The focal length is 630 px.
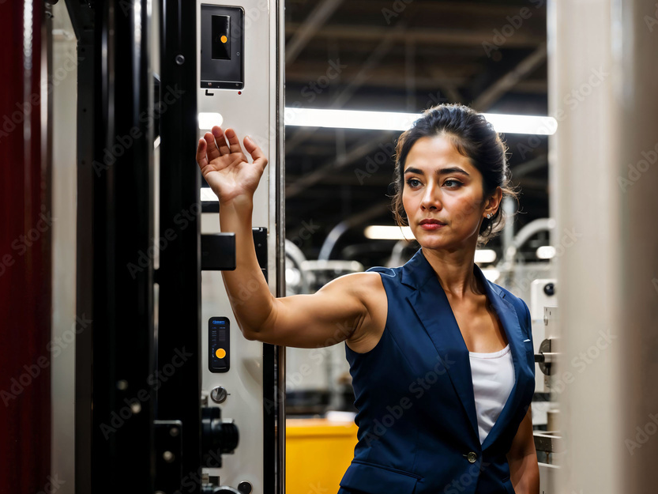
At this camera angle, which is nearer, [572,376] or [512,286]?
[572,376]

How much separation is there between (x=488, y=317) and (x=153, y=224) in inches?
45.1

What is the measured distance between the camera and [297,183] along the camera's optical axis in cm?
1146

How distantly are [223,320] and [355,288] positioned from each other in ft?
1.41

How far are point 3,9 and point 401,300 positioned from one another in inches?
45.0

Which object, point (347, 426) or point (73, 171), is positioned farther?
point (347, 426)

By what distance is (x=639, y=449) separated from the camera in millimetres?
448

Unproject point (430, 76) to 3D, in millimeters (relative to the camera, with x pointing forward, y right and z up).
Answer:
(7155, 1159, 1955)

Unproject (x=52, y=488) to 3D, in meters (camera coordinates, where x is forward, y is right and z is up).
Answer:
(1.44, -0.63, -0.55)

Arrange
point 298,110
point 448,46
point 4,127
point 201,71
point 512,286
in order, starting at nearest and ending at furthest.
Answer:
point 4,127 → point 201,71 → point 298,110 → point 512,286 → point 448,46

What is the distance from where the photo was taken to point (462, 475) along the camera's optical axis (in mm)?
1575

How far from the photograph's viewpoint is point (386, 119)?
417cm

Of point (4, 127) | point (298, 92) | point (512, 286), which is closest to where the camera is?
point (4, 127)

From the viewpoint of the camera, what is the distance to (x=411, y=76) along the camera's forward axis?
22.3ft

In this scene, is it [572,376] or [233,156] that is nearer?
[572,376]

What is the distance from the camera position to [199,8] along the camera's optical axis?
177 centimetres

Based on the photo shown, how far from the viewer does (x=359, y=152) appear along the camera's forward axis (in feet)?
28.9

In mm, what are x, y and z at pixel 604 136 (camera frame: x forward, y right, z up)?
(427, 190, 76)

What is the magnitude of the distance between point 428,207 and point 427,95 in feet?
20.4

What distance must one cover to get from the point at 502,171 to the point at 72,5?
1.30 meters

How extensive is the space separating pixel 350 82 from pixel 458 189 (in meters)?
5.82

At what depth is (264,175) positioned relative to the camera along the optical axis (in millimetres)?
1894

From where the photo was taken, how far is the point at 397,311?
1705mm
